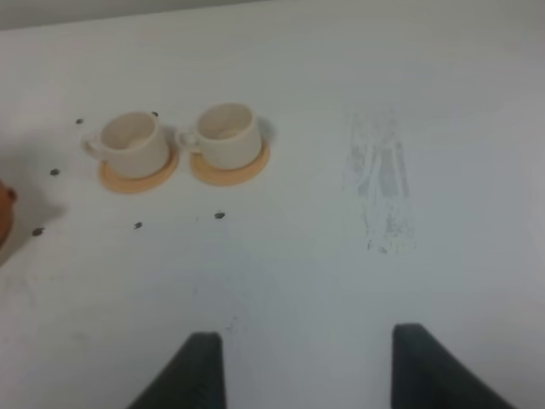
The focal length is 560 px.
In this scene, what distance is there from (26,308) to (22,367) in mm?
51

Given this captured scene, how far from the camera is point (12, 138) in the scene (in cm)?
59.2

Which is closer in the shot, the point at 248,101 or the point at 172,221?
the point at 172,221

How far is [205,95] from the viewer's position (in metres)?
0.595

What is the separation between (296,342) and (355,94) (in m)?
0.275

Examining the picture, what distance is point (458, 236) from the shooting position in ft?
1.402

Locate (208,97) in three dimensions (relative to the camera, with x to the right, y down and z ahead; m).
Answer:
(-0.066, -0.112, 0.592)

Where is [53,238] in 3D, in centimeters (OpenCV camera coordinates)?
(-18.7, 2.9, 48.9)

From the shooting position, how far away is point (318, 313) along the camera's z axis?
40.1 cm

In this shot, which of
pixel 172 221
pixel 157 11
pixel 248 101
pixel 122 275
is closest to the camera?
pixel 122 275

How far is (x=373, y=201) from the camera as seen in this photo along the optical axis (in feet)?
1.523

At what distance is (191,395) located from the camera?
3.55 inches

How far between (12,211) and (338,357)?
12.41 inches

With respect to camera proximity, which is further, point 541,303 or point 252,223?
point 252,223

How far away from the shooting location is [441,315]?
0.386 m

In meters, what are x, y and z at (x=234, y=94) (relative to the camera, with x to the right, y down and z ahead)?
(-0.039, -0.114, 0.589)

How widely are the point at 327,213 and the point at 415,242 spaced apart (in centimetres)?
7.4

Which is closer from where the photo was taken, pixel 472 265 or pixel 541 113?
pixel 472 265

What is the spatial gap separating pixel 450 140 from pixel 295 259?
18.1cm

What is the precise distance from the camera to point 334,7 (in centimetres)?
67.1

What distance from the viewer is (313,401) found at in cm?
36.0

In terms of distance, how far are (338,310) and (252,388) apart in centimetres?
8.0

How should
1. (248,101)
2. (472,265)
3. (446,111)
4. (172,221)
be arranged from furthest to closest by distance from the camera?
(248,101), (446,111), (172,221), (472,265)
